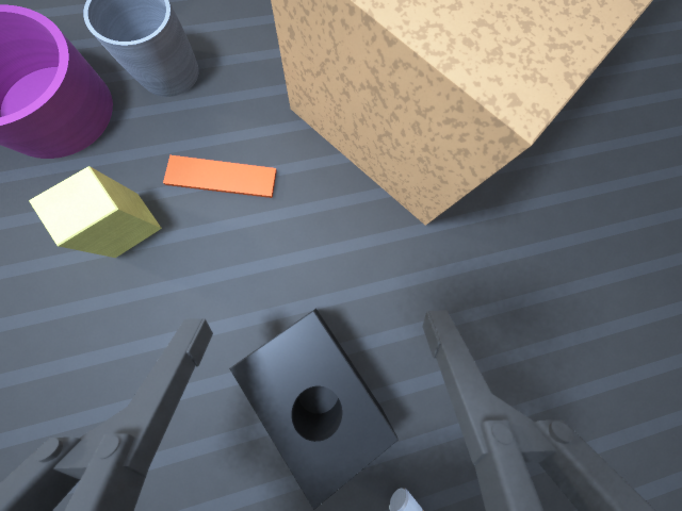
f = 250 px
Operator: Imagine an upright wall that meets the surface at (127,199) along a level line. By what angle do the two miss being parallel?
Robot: About 0°.
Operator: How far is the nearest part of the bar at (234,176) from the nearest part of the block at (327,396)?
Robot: About 8 cm.
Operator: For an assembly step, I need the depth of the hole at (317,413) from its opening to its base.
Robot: About 3 cm.
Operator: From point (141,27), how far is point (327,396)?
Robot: About 26 cm.
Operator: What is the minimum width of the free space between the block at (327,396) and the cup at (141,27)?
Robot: About 17 cm.
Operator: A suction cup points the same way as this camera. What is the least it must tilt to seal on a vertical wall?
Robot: About 79°.
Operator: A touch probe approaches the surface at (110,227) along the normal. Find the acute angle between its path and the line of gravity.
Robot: About 90°.
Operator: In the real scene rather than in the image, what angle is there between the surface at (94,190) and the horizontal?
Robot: About 0°.
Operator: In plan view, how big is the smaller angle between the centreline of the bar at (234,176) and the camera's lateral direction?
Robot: About 6°.
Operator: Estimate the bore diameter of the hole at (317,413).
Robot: About 2 cm.
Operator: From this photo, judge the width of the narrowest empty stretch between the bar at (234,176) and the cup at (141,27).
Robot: About 4 cm.
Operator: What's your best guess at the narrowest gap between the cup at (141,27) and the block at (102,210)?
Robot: About 7 cm.
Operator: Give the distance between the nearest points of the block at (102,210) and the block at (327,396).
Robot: About 9 cm.
